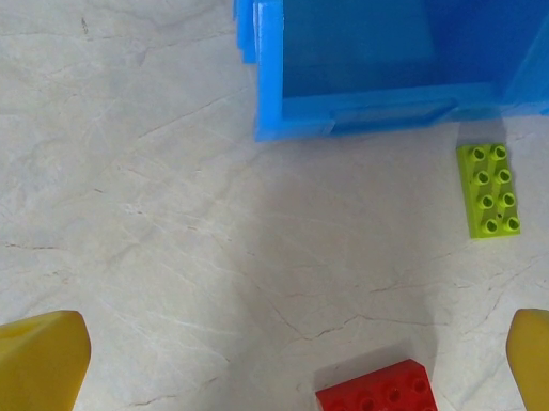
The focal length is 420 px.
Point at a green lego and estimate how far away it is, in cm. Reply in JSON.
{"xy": [484, 163], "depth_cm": 28.2}
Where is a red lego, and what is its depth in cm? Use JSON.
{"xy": [389, 398], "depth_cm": 23.2}
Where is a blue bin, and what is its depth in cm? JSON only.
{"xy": [387, 24], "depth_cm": 29.9}
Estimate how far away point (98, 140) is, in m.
0.26
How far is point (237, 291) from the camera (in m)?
0.25
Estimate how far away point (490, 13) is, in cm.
24.0
